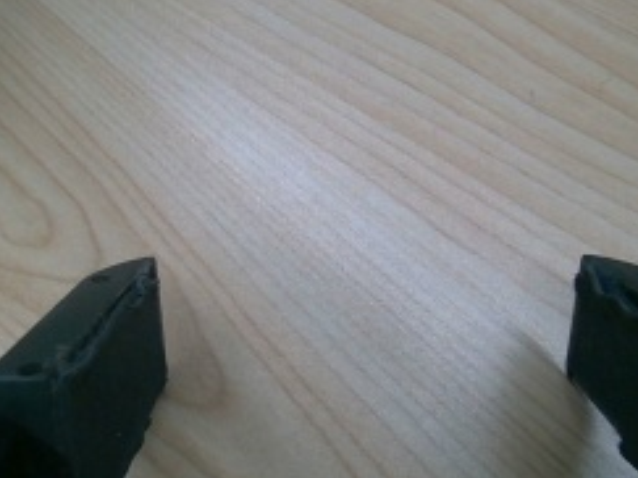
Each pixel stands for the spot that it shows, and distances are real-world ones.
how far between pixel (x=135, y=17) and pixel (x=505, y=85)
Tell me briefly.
The distance of pixel (x=135, y=17) from pixel (x=505, y=85) is about 9.8 centimeters.
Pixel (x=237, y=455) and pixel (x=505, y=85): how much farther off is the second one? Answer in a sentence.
The depth of pixel (x=505, y=85) minus the depth of pixel (x=237, y=455) comes out to 4.7 centimeters.
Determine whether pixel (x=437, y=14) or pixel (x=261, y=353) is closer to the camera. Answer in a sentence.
Between pixel (x=437, y=14) and pixel (x=261, y=353), the lens is nearest to pixel (x=261, y=353).
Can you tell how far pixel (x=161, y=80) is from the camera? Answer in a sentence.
From the viewpoint of this photo, pixel (x=161, y=80) is 14.0 centimeters away.
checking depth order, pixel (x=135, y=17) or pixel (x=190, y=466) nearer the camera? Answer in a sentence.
Out of pixel (x=135, y=17) and pixel (x=190, y=466), closest to the camera is pixel (x=190, y=466).
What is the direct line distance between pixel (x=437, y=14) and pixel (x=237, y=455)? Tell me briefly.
As the crow flies, pixel (x=437, y=14) to pixel (x=237, y=455) is 12.4 centimeters.
